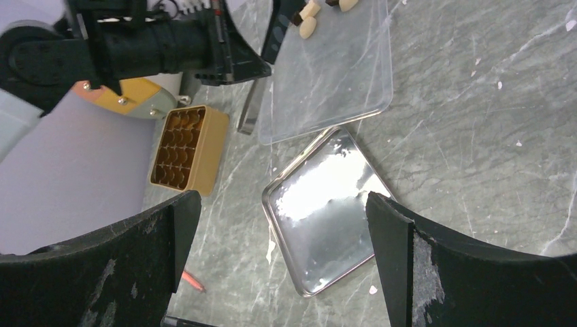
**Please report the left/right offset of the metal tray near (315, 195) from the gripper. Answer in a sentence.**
The horizontal offset in the image from the tool tip to the metal tray near (315, 195) is 36 mm to the right.

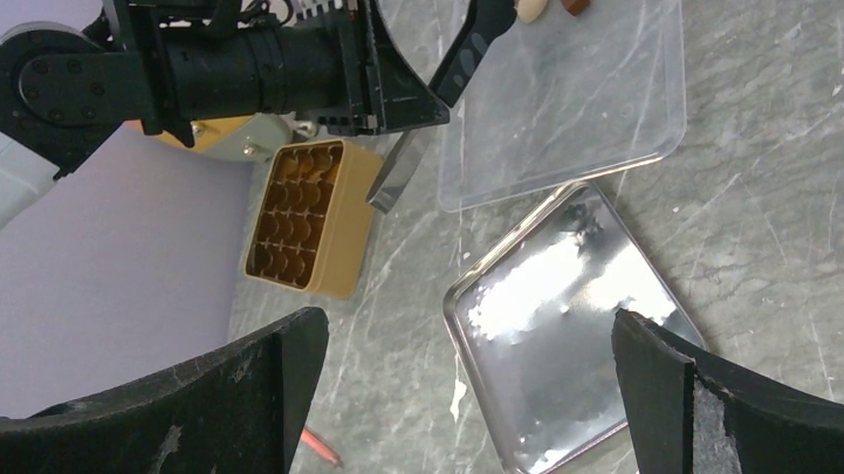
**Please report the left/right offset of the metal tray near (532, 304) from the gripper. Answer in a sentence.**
The horizontal offset in the image from the tool tip to the metal tray near (532, 304) is 42 mm to the right.

